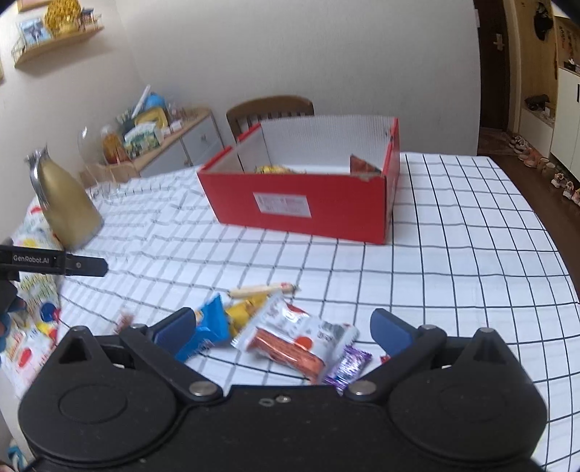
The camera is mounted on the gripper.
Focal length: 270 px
Question: how far apart pixel (419, 177) and the red box at pixel (326, 214)
1. 23.1 centimeters
2. 36.0 centimeters
Answer: 1

Question: Please tell me the depth of the red box at pixel (326, 214) as seen from the camera.
1. 34.8 centimeters
2. 19.7 centimeters
3. 11.1 centimeters
Answer: 1

Question: Give me the range from the camera to the white label at pixel (282, 205).
1. 61.0 centimeters
2. 36.9 centimeters
Answer: 2

Question: Pixel (169, 246): more than 20 centimeters from the lens or not?
1. No
2. Yes
Answer: 2

Question: What's the 3D distance the white label at pixel (282, 205) to pixel (237, 300)?
1. 7.9 centimeters
2. 14.1 centimeters
Answer: 2

